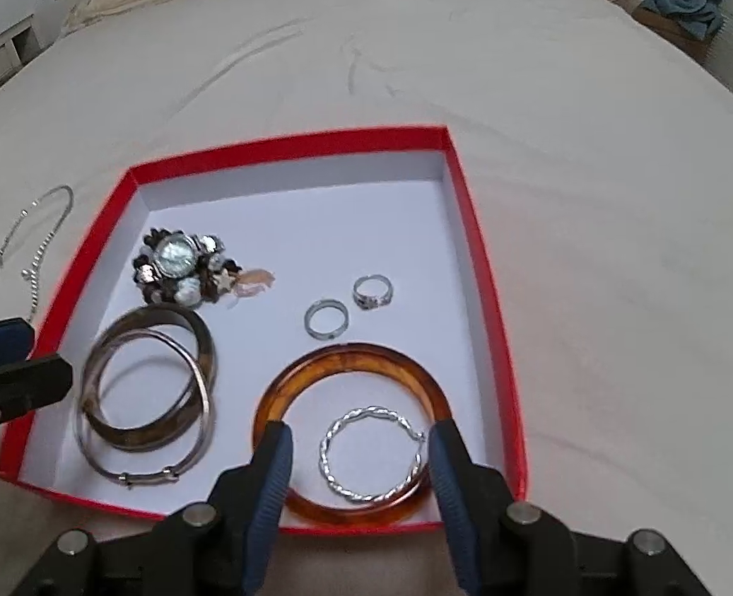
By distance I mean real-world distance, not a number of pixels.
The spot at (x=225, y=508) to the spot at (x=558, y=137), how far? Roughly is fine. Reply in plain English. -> It comes to 0.33m.
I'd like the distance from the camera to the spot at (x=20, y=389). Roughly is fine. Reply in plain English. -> 0.11m or so.
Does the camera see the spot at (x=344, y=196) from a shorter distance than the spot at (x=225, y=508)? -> nope
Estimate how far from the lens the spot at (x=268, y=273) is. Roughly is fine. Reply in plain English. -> I'd estimate 0.22m.
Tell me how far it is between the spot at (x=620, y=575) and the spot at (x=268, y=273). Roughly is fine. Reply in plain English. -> I get 0.20m.
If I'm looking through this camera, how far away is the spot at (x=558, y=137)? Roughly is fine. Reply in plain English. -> Approximately 0.30m.
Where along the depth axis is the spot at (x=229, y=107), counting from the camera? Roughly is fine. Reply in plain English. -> It's about 0.37m away.
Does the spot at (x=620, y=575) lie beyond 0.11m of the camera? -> nope
